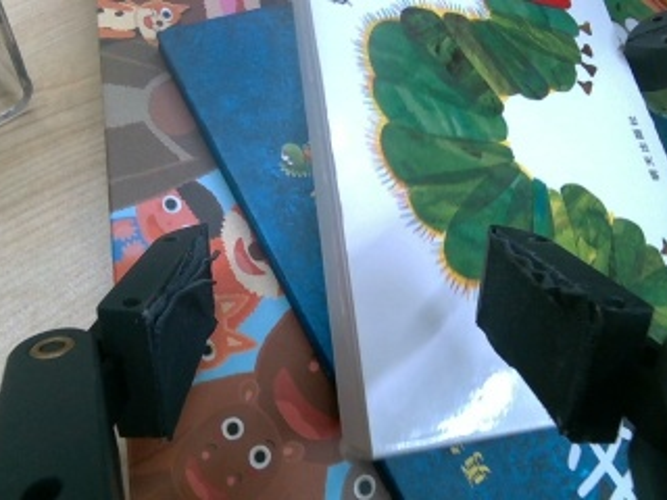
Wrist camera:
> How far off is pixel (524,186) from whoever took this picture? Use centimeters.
12.5
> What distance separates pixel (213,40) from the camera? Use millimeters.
132
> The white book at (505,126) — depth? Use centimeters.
13.3
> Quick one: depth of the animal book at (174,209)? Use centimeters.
12.2
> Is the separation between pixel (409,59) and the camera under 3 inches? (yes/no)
no
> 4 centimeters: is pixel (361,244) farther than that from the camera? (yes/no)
yes
